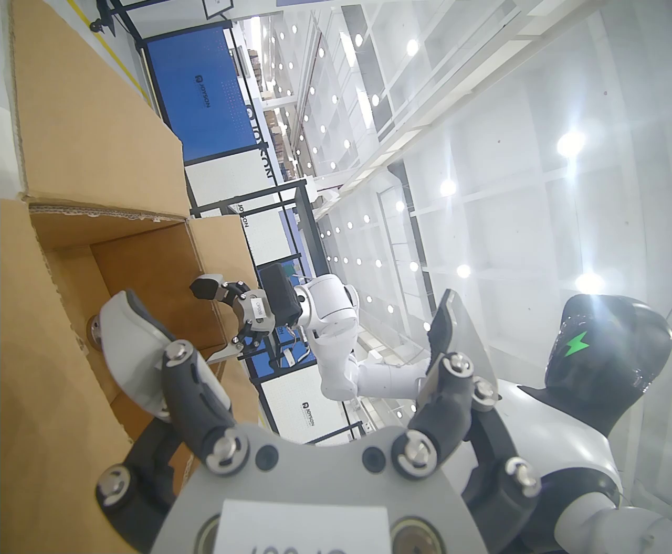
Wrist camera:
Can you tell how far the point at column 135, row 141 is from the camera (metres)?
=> 0.230
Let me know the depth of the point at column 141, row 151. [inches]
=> 9.5
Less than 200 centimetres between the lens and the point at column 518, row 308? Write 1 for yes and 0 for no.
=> 0
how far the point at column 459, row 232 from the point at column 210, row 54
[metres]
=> 5.058
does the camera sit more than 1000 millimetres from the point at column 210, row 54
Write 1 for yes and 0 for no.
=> 1
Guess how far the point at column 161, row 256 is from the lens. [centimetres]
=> 39.9
